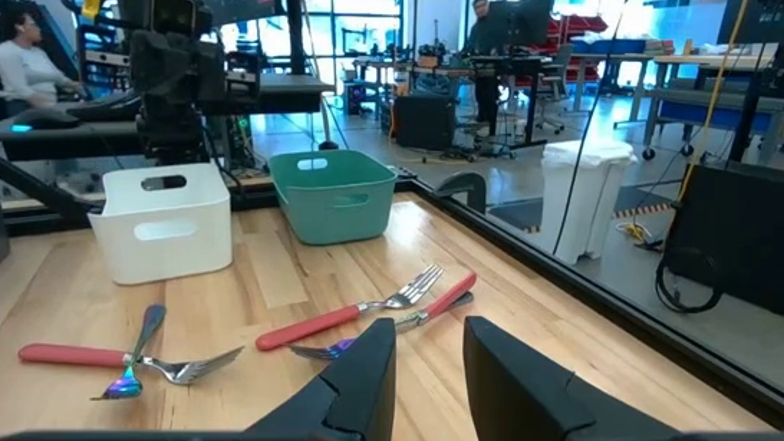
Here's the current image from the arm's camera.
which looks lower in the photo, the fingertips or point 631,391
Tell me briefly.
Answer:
Point 631,391 is lower in the photo.
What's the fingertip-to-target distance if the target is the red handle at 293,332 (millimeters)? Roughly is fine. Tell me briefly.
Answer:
The gap is 312 mm.
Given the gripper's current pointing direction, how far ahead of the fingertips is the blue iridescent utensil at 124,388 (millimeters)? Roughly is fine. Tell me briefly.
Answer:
172 mm ahead.
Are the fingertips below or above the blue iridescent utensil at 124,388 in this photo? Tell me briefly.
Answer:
The fingertips appear above the blue iridescent utensil at 124,388 in the photo.
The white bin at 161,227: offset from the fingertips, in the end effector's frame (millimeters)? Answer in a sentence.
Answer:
The gripper should go 246 mm to the left, 86 mm down and 358 mm forward.
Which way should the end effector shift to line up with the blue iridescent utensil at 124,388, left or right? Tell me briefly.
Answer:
Pretty sure it's left.
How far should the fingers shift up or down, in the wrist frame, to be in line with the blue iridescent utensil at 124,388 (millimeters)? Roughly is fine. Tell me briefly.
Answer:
Offset is 145 mm down.
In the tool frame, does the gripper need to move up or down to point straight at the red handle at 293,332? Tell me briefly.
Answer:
You'd move down.
